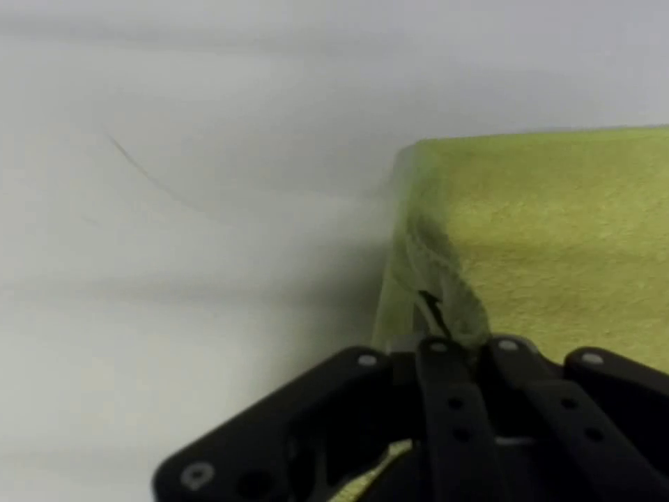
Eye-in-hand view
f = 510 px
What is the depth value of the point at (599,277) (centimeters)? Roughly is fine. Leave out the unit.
18
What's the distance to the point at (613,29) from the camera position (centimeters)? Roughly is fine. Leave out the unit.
21
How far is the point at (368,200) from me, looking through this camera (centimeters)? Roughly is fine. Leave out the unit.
22
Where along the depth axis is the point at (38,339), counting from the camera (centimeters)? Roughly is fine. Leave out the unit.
23
